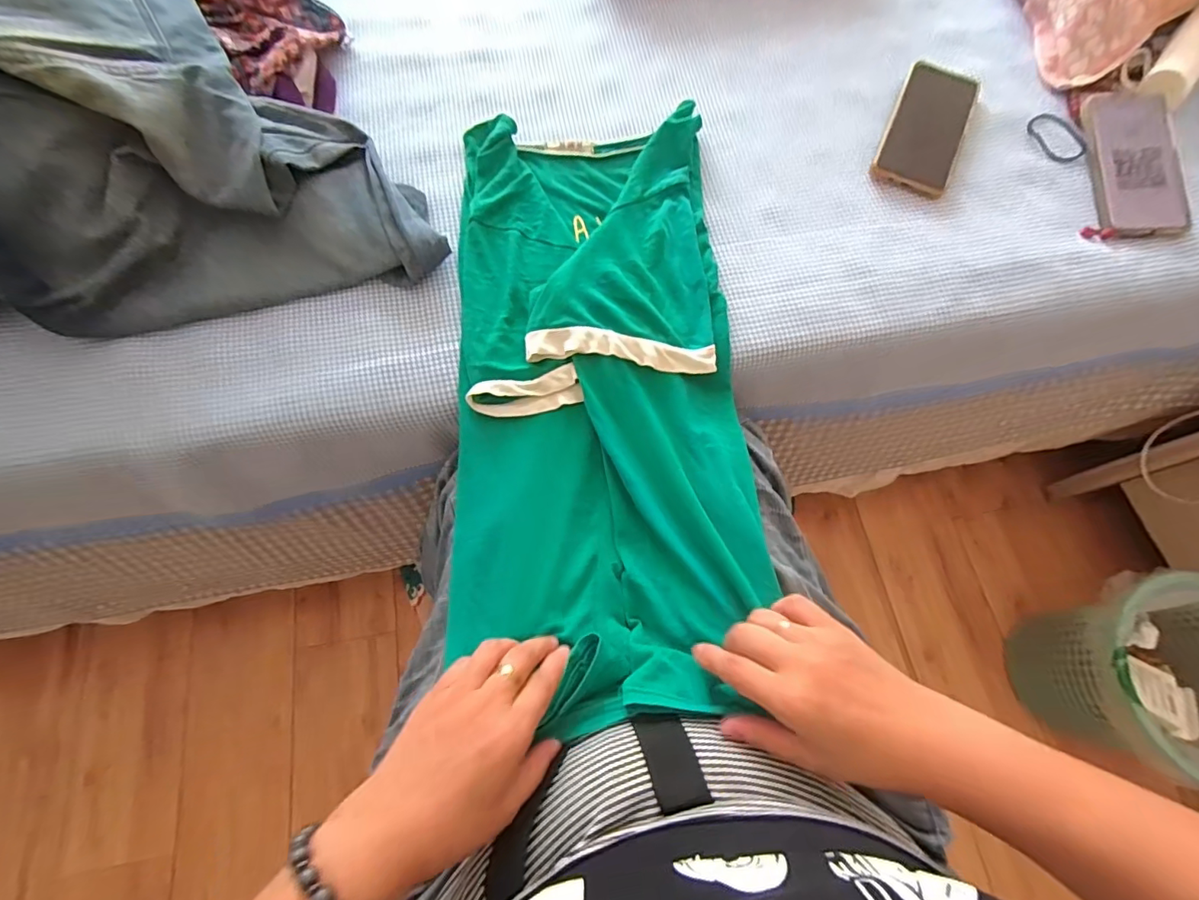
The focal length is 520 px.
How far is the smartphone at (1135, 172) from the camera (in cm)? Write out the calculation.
Opposite edges: (1124, 90), (1148, 234)
True size across the view ~ 15.0 cm
Apparent size = sqrt((1148 - 1124)**2 + (234 - 90)**2) = 146 px
Distance from the camera = focal length * true size / apparent size = 520 * 15.0 / 146 = 53.4 cm
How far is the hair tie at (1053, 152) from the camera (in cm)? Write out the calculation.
Opposite edges: (1036, 115), (1076, 161)
True size across the view ~ 6.5 cm
Apparent size = sqrt((1076 - 1036)**2 + (161 - 115)**2) = 61 px
Distance from the camera = focal length * true size / apparent size = 520 * 6.5 / 61 = 55.4 cm
